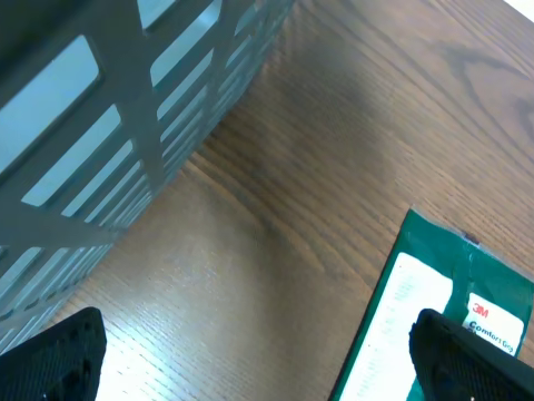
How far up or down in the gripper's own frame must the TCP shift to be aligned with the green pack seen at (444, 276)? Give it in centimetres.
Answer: 11.9 down
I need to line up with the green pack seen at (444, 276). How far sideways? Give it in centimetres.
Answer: 16.1 to the right
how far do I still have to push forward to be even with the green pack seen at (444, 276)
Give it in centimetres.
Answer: 17.4
